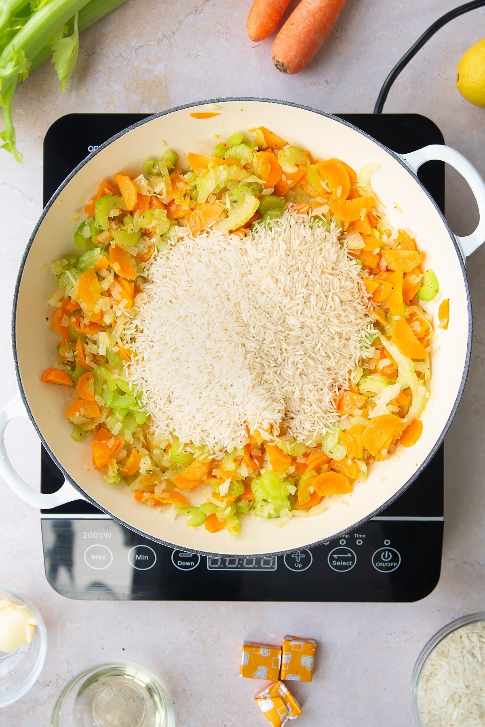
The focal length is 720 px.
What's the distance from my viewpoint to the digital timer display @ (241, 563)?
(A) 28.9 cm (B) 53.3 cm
B
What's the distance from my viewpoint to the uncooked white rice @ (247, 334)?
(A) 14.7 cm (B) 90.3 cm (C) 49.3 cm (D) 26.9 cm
C
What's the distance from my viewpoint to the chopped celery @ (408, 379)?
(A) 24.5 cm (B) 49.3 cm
B
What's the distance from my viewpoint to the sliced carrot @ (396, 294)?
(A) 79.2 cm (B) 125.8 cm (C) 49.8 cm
C
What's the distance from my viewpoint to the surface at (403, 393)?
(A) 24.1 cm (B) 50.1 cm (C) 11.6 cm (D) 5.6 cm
B
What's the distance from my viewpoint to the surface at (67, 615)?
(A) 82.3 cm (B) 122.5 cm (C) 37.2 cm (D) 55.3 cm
D
